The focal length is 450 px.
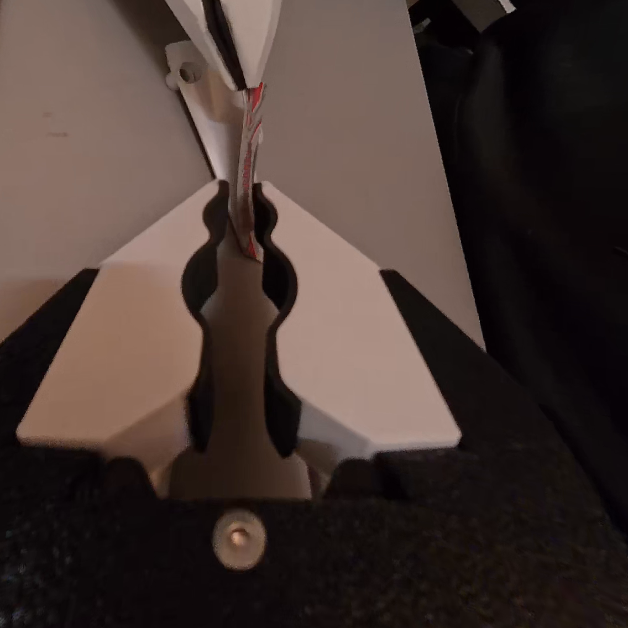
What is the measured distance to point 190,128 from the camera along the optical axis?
15.4cm

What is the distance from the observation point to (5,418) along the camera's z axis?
64 mm

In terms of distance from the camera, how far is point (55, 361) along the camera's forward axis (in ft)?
0.237

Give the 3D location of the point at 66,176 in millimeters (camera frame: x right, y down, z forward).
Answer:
(-76, -42, 120)

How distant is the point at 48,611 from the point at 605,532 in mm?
65

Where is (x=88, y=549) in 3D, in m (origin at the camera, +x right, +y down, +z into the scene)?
(-0.025, 0.025, 0.051)

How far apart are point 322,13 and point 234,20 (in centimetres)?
14.1

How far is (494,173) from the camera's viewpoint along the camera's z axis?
0.889 feet

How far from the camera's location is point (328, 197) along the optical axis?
0.659 feet

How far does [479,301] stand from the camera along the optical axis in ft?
0.903

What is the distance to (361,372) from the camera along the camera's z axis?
8.0cm

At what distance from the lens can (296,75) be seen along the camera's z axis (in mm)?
200

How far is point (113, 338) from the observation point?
7.7 centimetres

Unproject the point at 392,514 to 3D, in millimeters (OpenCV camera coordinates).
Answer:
(8, 22, 60)
